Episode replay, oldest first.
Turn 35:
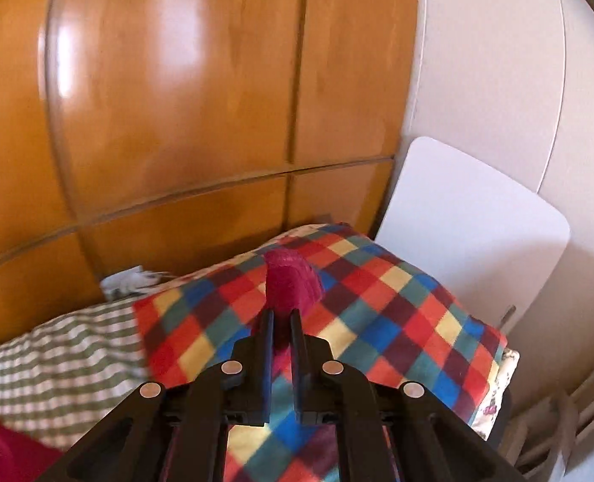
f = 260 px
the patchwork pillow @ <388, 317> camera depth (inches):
13.3
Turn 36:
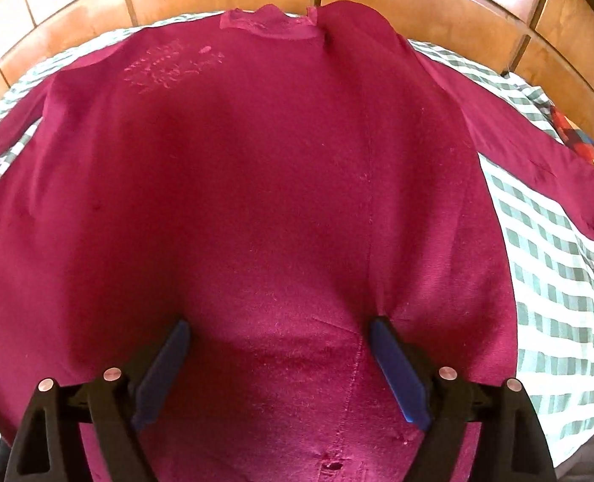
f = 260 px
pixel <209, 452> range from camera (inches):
3.6
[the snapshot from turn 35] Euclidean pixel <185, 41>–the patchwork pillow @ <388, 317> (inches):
18.0
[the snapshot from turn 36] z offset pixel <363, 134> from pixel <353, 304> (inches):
1.3
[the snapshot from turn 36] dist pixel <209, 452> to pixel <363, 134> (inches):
7.7
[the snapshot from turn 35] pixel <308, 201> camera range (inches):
21.3
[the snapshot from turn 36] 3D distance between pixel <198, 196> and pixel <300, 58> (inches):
5.3
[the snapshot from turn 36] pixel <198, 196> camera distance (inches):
5.0
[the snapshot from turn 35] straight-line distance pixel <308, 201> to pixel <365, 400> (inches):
19.6
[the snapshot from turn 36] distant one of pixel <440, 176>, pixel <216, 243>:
pixel <440, 176>
